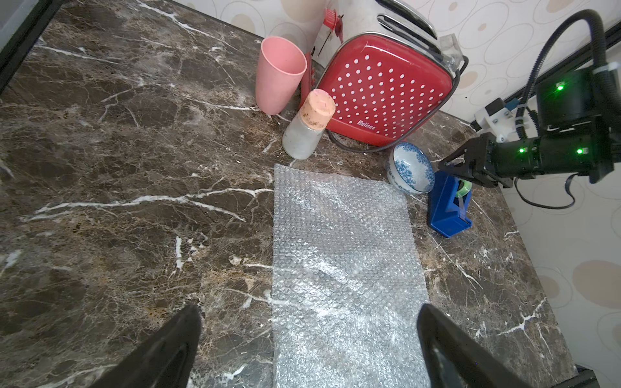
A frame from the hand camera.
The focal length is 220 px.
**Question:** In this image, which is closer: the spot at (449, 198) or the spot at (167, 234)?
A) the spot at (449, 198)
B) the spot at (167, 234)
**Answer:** B

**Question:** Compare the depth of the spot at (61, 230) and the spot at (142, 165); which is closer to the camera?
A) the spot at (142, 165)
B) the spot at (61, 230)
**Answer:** B

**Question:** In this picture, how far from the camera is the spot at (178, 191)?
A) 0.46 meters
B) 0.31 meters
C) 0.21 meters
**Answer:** B

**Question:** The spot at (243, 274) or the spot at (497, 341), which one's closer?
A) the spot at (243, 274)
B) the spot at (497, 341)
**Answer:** A

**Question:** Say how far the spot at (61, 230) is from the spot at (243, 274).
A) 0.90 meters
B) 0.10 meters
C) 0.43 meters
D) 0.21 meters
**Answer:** D

